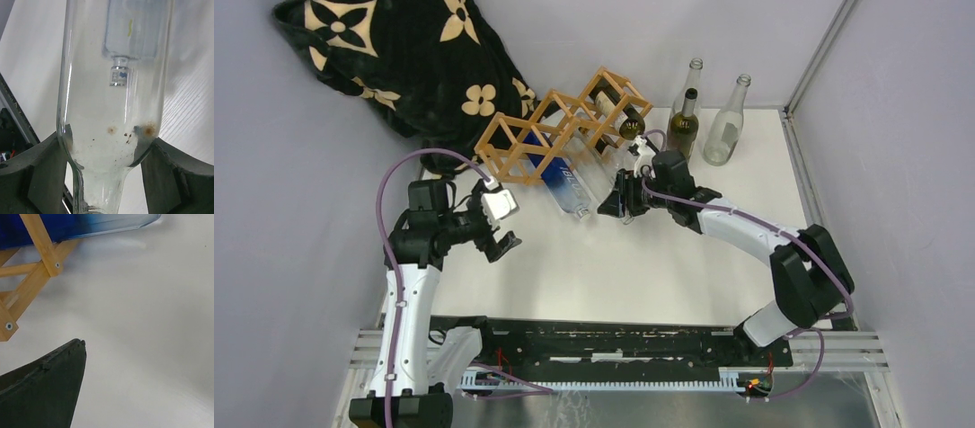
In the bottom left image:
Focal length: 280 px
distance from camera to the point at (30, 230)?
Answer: 12.4 inches
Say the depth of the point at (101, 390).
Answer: 15.6 inches
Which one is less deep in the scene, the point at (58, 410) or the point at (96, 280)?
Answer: the point at (58, 410)
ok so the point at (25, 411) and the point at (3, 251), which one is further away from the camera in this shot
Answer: the point at (3, 251)
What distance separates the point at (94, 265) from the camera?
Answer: 16.4 inches
